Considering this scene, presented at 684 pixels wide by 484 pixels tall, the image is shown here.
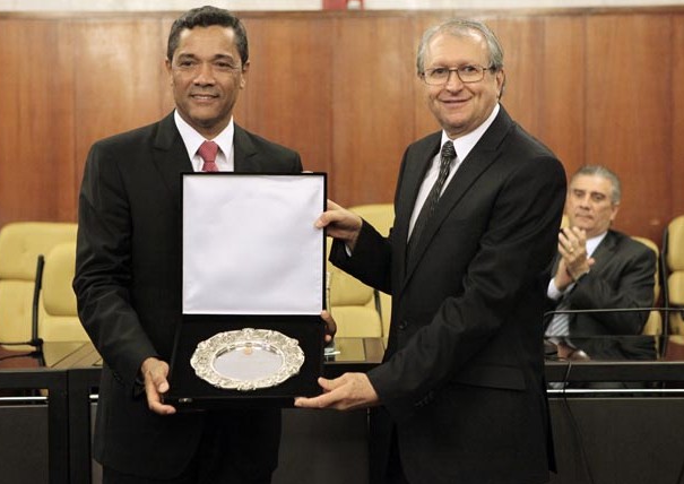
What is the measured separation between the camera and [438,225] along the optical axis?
2.14 meters

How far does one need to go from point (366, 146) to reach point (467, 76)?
3999 mm

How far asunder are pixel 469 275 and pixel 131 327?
2.40ft

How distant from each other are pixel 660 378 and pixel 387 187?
3470 millimetres

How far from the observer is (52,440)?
2753 millimetres

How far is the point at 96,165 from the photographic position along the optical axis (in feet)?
7.17

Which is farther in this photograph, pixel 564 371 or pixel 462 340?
pixel 564 371

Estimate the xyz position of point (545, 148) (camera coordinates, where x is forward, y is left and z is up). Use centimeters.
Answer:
(219, -45, 21)

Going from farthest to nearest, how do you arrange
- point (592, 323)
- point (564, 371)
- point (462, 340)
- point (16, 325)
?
point (16, 325)
point (592, 323)
point (564, 371)
point (462, 340)

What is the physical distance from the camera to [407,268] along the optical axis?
2195mm

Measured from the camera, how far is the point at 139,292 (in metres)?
2.18

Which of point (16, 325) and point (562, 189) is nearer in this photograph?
point (562, 189)

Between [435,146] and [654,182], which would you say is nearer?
[435,146]

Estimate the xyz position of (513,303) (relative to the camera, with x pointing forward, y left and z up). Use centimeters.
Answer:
(212, -37, -13)

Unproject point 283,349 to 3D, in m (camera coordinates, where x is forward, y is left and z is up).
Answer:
(2.16, 0.13, -0.24)

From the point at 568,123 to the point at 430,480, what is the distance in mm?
4378

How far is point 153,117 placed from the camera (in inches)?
242

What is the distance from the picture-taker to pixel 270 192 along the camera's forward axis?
219cm

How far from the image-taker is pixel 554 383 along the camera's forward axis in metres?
2.89

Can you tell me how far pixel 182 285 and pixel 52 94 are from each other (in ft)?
14.3

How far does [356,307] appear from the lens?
4810 millimetres

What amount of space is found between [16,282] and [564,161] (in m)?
3.38

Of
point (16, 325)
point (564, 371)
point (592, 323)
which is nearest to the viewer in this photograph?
point (564, 371)
